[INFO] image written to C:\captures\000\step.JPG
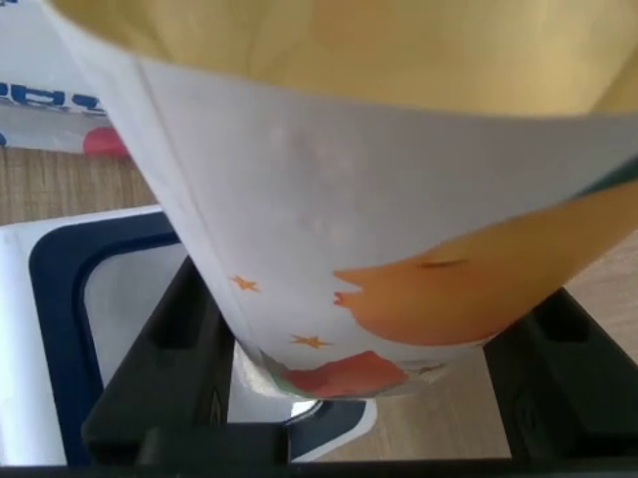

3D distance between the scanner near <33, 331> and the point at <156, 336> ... 0.04 metres.
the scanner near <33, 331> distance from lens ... 0.10 metres.
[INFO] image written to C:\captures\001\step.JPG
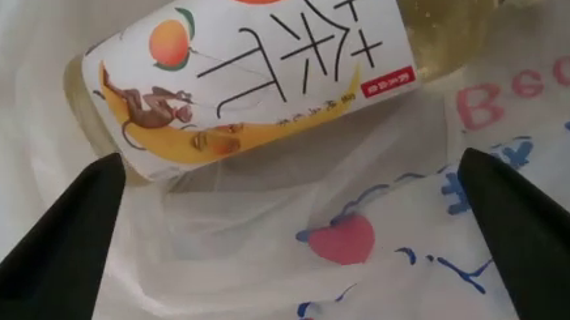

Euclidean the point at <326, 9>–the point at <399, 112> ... 0.06 metres.
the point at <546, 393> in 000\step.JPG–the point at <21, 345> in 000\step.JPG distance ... 0.11 metres.
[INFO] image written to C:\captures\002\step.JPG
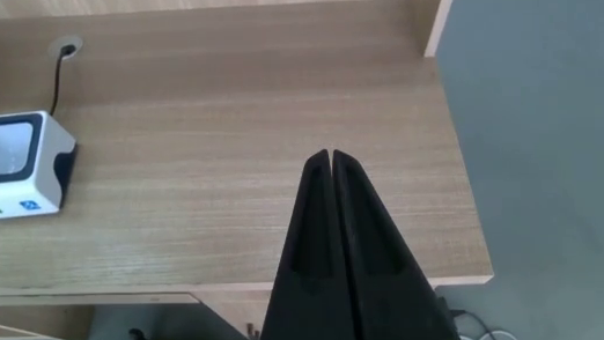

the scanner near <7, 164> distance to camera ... 0.42 metres.
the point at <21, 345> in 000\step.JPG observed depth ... 0.10 metres.
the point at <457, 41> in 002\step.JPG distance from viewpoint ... 1.67 metres.
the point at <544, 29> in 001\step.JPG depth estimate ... 0.16 metres.
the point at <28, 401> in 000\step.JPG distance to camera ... 0.10 metres.
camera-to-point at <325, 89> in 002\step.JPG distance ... 0.55 metres.
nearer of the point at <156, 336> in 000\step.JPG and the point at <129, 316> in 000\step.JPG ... The point at <156, 336> in 000\step.JPG.
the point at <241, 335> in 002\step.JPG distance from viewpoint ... 0.99 metres.
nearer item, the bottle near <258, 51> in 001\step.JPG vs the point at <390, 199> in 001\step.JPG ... The bottle near <258, 51> in 001\step.JPG.
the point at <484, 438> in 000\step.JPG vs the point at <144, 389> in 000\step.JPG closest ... The point at <144, 389> in 000\step.JPG.
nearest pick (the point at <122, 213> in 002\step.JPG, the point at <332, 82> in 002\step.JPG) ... The point at <122, 213> in 002\step.JPG.
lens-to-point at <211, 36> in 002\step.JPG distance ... 0.61 metres.
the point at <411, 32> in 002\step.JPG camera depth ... 0.60 metres.
